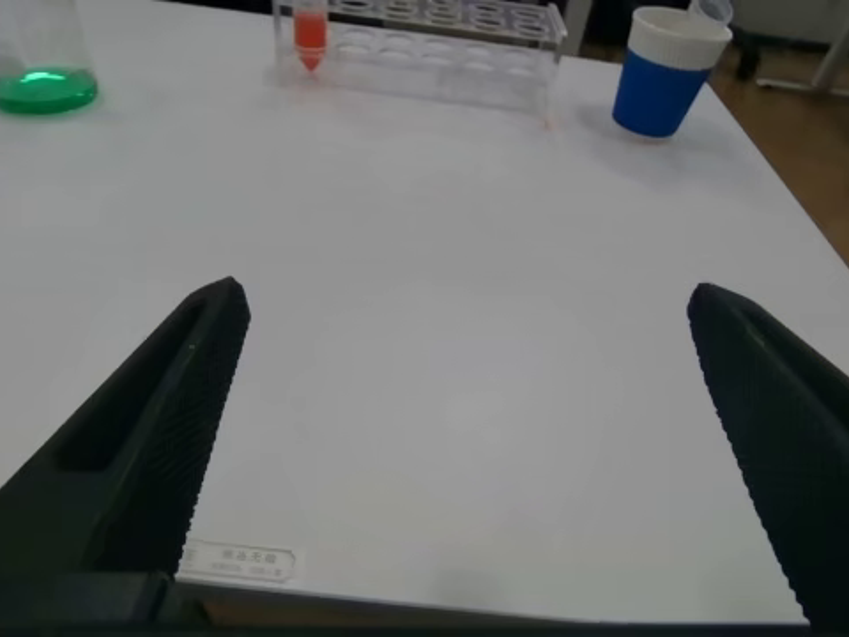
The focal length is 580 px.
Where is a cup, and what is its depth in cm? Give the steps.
Position in the image: (674, 45)
Edge pixels: (624, 64), (704, 81)
Size in the image = √((704 − 624)² + (81 − 64)²) = 82 px
Actual size ≈ 6.4 cm
Depth = focal length × actual size ÷ size in the image = 580 × 6.4 ÷ 82 = 45.3 cm
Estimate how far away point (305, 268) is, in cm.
33.6
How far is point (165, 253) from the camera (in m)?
0.330
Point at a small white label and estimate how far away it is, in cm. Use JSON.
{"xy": [227, 560], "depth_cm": 21.5}
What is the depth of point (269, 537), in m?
0.223
